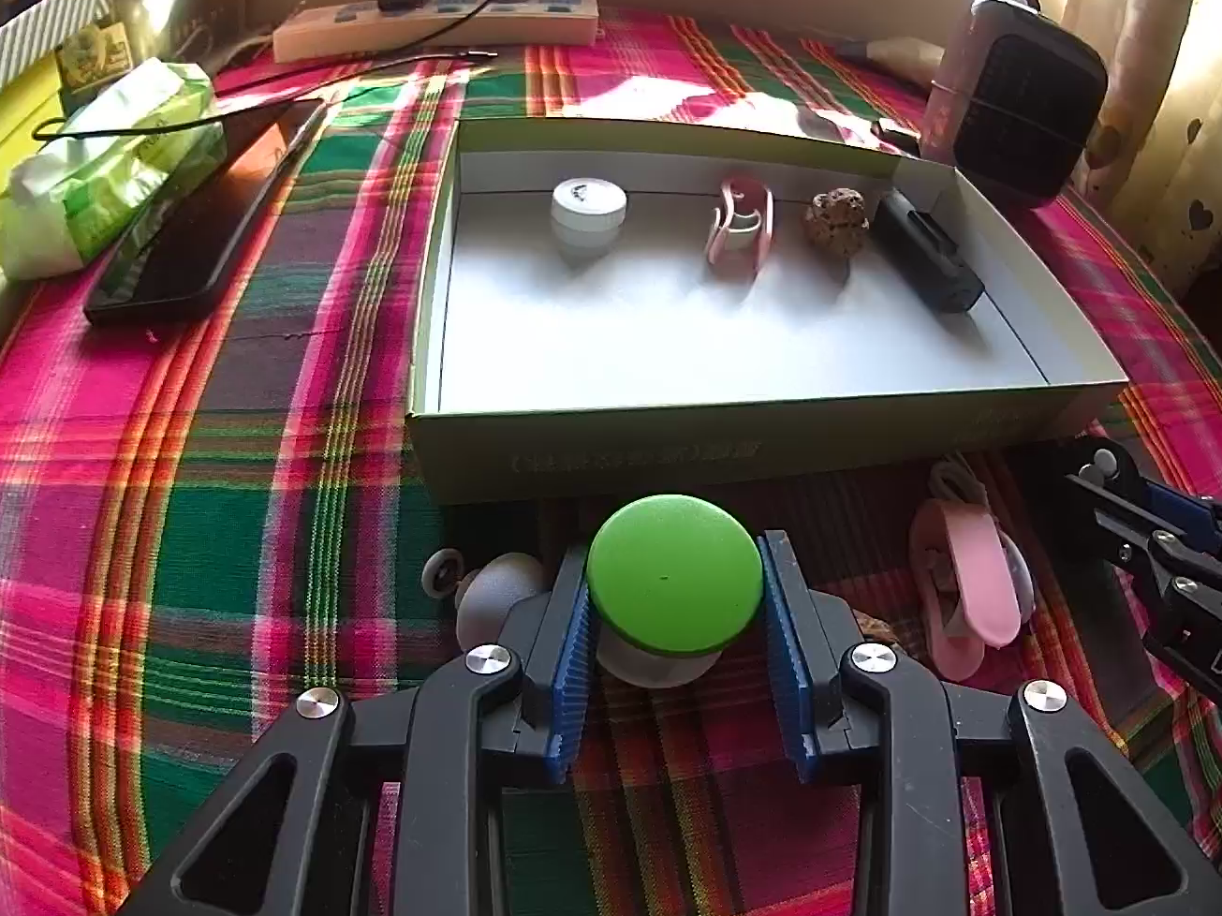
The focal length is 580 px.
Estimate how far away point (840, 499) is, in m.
0.16
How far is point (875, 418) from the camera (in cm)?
14.3
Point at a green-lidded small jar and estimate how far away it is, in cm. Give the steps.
Position in the image: (674, 573)
Opposite edges: (591, 601), (763, 578)
Apparent span = sqrt((763 - 591)^2 + (601 - 578)^2) = 174 px
True span ≈ 3.2 cm
Distance from the camera = focal length * true span / apparent span = 580 * 3.2 / 174 = 10.7 cm
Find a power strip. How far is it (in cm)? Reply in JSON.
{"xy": [433, 18], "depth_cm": 31.9}
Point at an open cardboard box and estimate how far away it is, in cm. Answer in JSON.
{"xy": [735, 435], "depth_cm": 13.5}
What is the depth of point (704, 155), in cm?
22.9
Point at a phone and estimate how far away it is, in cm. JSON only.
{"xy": [201, 225], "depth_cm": 17.0}
